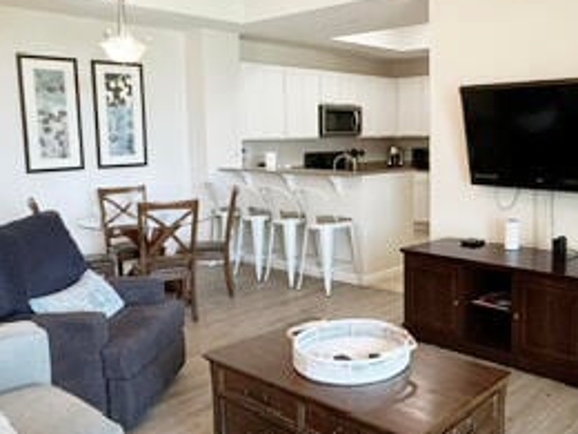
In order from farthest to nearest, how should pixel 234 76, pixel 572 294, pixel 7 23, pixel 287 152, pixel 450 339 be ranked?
pixel 287 152 > pixel 234 76 > pixel 7 23 > pixel 450 339 > pixel 572 294

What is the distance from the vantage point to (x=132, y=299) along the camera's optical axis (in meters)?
3.68

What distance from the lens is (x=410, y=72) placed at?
8593 mm

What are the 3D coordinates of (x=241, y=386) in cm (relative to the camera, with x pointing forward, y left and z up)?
(260, 17, -70)

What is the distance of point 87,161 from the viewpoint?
6.07 metres

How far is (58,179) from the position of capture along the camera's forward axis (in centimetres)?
592

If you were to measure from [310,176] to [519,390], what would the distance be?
3035 millimetres

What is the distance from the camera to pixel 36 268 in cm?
334

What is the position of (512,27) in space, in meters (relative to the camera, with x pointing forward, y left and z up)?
(3.88, -1.54, 1.29)

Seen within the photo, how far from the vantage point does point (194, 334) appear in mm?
4509

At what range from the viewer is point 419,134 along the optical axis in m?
8.53

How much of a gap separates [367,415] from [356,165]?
18.8 feet

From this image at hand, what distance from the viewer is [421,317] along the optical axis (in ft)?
13.3

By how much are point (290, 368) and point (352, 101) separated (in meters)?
5.99

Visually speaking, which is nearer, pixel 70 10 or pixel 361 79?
pixel 70 10

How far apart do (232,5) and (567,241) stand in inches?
156

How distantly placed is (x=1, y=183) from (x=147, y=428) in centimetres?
329

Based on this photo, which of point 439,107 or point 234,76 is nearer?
point 439,107

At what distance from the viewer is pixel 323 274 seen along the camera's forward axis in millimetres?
5692

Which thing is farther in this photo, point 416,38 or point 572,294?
point 416,38

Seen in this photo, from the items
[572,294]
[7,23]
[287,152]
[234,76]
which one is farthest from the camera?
[287,152]

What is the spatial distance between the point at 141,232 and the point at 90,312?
1765 mm

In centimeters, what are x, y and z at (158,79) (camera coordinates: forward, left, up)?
(647, 128, 143)
